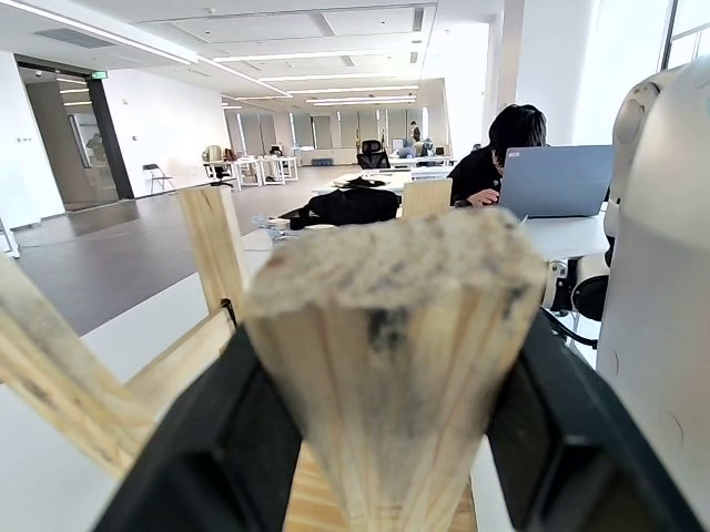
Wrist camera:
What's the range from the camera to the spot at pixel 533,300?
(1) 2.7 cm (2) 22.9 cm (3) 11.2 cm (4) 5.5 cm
(4) 5.5 cm
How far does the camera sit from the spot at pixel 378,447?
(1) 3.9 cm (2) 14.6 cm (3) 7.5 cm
(3) 7.5 cm
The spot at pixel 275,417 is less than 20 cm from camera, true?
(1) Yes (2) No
(1) Yes
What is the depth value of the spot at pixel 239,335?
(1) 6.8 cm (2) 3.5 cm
(1) 6.8 cm
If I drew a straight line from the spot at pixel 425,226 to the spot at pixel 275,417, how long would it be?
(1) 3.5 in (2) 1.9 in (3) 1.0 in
(2) 1.9 in
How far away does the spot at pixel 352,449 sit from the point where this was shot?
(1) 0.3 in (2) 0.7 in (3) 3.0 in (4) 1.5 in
(3) 3.0 in
